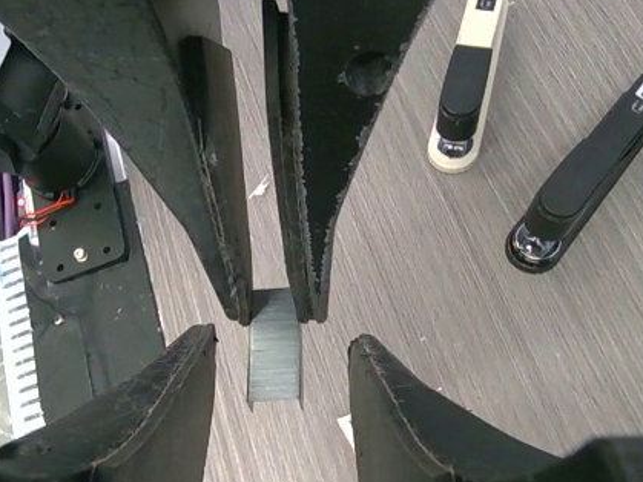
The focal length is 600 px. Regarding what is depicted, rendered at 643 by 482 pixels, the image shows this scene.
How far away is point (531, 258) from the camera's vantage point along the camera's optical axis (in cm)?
40.2

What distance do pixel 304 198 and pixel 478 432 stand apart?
0.05m

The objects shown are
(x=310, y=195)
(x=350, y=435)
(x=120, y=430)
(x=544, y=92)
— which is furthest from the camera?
(x=544, y=92)

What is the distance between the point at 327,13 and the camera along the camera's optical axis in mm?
78

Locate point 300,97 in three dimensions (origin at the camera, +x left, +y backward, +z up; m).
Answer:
(0.003, -0.094, 0.022)

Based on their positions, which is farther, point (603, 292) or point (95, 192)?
point (95, 192)

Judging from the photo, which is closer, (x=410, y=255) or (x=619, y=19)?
(x=410, y=255)

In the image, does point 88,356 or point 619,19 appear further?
point 619,19

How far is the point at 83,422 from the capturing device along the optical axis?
83mm

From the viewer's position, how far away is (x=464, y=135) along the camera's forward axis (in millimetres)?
404

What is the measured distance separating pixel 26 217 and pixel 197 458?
0.42m

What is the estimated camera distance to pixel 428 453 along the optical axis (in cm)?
7.2

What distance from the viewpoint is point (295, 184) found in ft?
0.38

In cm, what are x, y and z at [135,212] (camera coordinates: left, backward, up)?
(14.8, -47.3, 2.2)

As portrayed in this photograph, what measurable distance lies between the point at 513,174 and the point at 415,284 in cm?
10.7

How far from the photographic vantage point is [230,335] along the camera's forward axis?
16.74 inches

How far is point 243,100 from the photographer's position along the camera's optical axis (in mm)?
493

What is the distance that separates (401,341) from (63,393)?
247 millimetres

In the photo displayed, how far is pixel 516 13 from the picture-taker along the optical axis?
483 millimetres

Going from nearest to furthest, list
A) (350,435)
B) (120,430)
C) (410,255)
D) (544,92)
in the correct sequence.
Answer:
(120,430) → (350,435) → (410,255) → (544,92)

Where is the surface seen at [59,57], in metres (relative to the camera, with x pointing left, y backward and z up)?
(0.037, -0.083, 0.026)

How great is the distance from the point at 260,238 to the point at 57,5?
37.6 cm

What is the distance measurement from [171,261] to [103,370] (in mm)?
94
